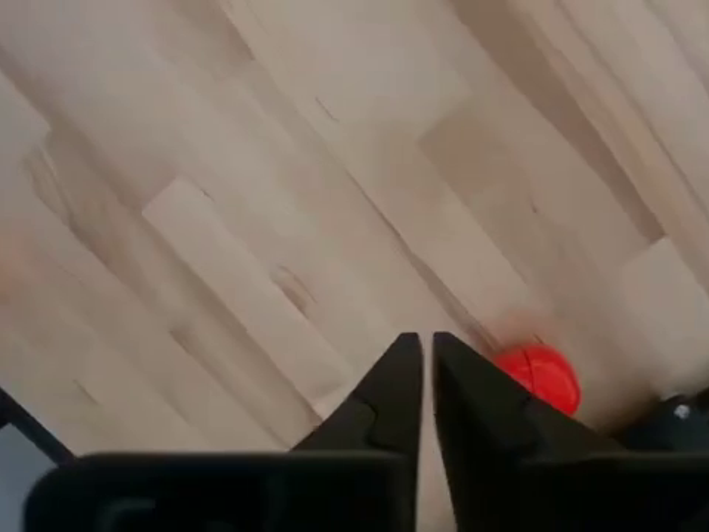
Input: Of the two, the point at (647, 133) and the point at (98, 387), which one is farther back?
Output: Between the point at (647, 133) and the point at (98, 387), the more distant from the lens is the point at (98, 387).
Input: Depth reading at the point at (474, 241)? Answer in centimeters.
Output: In camera coordinates, the point at (474, 241) has a depth of 32.5 cm.
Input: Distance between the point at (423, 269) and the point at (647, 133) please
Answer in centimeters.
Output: Between the point at (423, 269) and the point at (647, 133), the distance is 16.9 cm.
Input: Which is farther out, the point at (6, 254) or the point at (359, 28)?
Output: Between the point at (6, 254) and the point at (359, 28), the more distant from the lens is the point at (6, 254).
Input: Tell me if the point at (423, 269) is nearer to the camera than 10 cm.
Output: no
